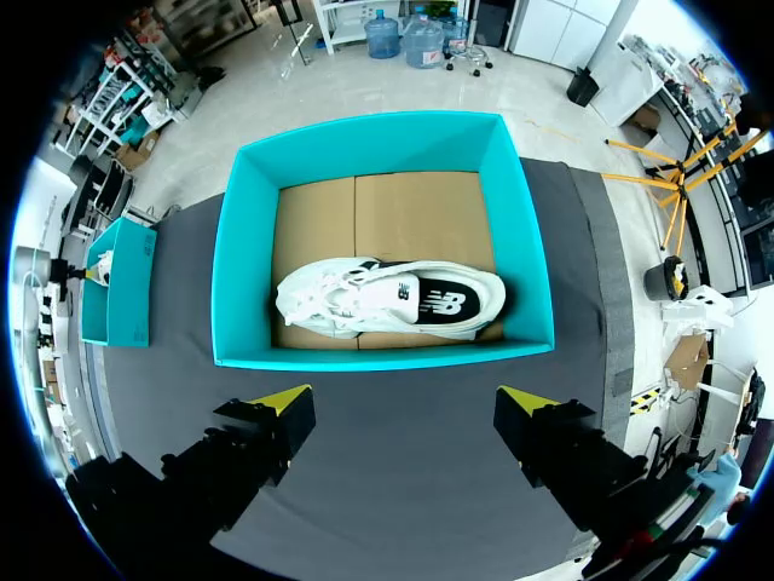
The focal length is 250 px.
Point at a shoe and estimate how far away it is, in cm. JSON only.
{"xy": [334, 297], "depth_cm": 28.2}
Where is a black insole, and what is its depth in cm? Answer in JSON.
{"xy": [448, 301], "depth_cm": 31.3}
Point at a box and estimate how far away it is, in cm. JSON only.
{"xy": [356, 148], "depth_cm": 31.3}
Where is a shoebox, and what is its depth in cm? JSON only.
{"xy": [428, 184], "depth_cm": 38.3}
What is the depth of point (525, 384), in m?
0.347
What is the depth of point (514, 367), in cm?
35.1
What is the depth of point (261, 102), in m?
1.377
